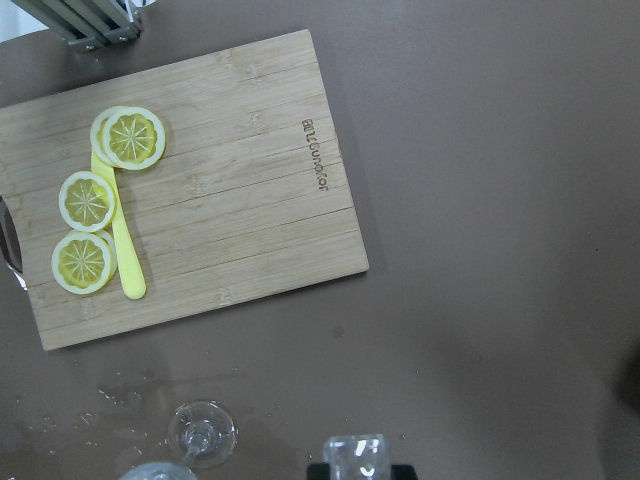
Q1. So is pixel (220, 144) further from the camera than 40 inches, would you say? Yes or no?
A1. no

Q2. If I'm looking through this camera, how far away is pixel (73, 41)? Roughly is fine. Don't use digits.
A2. seventeen inches

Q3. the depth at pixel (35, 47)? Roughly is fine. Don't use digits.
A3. eighteen inches

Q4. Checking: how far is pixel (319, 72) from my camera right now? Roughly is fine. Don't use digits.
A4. seventeen inches

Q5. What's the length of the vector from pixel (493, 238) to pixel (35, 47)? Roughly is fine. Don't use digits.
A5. nineteen inches

